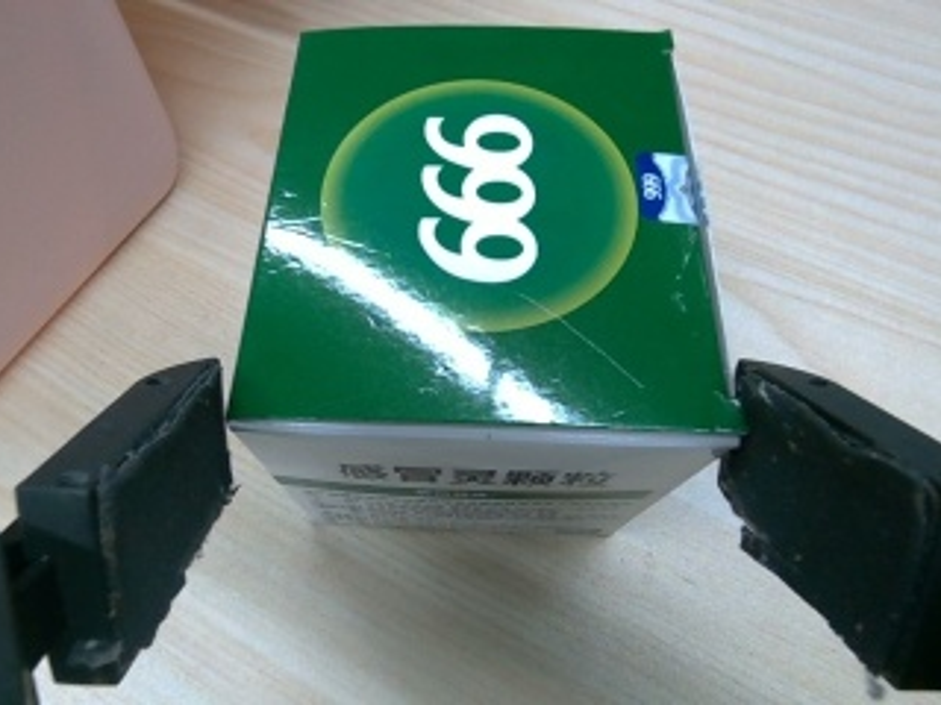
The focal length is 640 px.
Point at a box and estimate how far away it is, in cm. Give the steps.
Position in the image: (480, 389)
Edges: (254, 273), (713, 285)
Size in the image = sqrt((713 - 254)**2 + (285 - 273)**2) = 459 px
Actual size ~ 6.3 cm
Distance from the camera = focal length * actual size / size in the image = 640 * 6.3 / 459 = 8.8 cm
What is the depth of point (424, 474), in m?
0.095
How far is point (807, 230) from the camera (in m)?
0.197
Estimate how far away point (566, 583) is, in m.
0.155
